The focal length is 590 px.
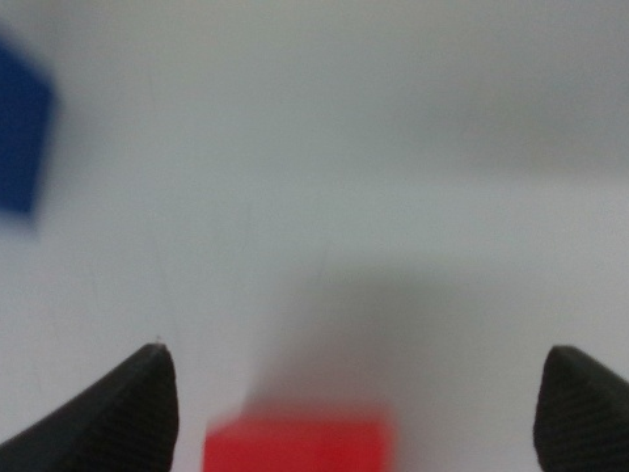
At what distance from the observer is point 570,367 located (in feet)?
0.345

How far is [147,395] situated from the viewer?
0.102 metres

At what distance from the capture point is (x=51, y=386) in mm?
199

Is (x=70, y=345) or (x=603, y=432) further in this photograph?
(x=70, y=345)

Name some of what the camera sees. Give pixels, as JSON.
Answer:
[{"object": "red cube", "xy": [295, 443]}]

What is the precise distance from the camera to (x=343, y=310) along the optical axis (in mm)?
199

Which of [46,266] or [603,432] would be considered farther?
[46,266]

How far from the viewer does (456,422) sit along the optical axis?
0.194 meters

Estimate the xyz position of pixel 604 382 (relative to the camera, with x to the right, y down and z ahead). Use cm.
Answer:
(4.8, 2.4, 9.9)

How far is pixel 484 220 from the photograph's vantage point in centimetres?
20.3

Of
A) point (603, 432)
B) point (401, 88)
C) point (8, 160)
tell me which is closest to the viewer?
point (603, 432)

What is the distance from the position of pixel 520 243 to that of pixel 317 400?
86 mm

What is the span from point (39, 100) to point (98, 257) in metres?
0.058

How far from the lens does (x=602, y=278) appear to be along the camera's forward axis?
199 mm

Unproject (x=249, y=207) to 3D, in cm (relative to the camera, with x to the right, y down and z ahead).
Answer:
(-2.3, -1.0, 20.6)

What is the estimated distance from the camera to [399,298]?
20.0 cm

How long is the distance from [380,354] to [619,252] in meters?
0.087

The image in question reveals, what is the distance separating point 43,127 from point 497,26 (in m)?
0.164
